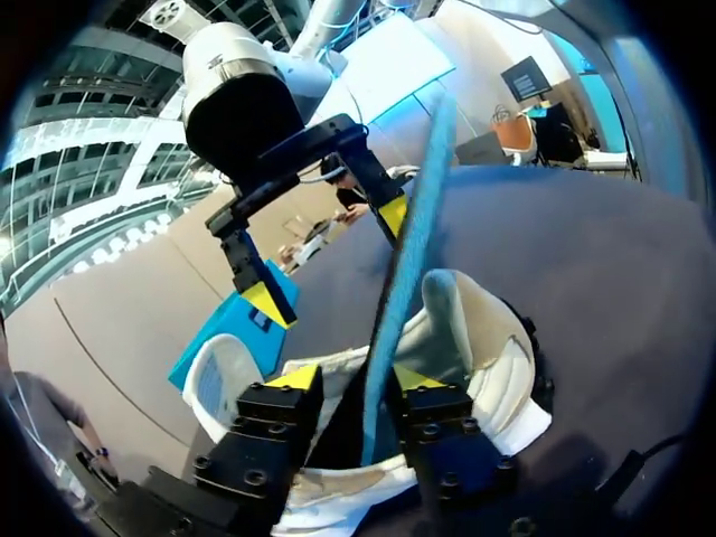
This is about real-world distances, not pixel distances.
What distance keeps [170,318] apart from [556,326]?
7.560ft

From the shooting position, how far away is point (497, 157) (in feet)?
3.571

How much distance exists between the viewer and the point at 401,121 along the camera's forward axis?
1.662 meters

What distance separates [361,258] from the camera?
1.883ft

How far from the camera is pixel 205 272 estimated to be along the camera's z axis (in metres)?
2.107

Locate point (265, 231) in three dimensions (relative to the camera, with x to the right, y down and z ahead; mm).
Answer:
(-1005, -481, 2475)

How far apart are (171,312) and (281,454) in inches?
89.09

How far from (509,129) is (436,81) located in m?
0.695

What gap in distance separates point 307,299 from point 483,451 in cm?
58.7

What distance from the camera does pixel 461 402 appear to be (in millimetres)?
70

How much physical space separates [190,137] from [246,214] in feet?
0.255

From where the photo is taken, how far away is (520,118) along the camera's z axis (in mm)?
1081

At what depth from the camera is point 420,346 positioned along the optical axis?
0.132 m

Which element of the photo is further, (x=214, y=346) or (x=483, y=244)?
(x=483, y=244)

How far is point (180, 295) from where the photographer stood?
5.872 feet

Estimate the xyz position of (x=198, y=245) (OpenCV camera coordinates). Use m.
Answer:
(-1.663, -0.303, 2.093)

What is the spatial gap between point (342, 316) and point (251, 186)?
296 millimetres

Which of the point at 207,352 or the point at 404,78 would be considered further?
the point at 404,78

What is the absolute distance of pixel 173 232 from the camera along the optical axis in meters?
1.907

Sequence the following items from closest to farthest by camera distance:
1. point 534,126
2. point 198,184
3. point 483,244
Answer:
point 483,244 → point 534,126 → point 198,184

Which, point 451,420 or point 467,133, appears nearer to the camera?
point 451,420

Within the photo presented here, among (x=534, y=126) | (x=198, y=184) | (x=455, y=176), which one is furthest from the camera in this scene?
(x=198, y=184)

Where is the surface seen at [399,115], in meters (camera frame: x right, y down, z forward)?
(0.366, -1.320, 1.630)
